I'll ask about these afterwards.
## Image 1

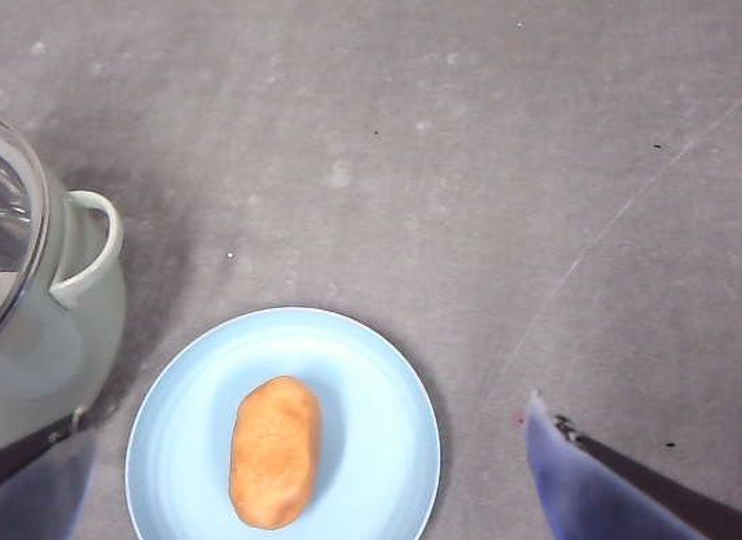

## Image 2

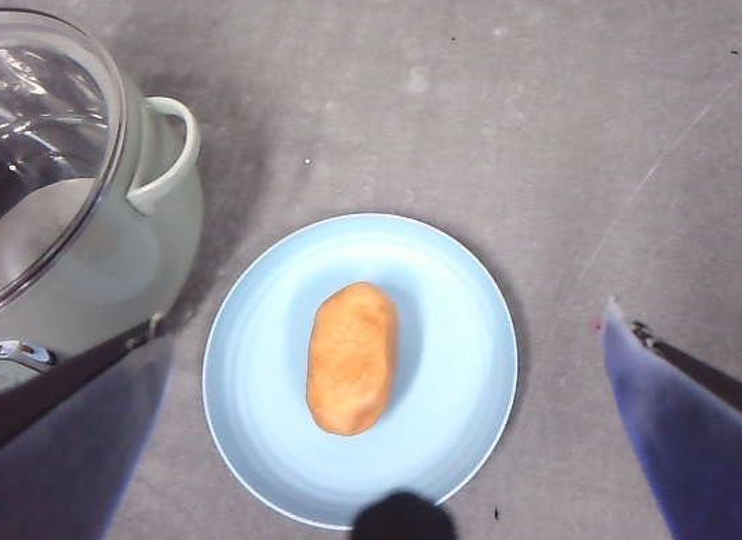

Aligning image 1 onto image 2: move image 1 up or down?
up
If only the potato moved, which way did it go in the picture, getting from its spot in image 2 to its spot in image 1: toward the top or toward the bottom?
toward the bottom
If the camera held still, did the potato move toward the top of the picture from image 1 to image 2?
yes
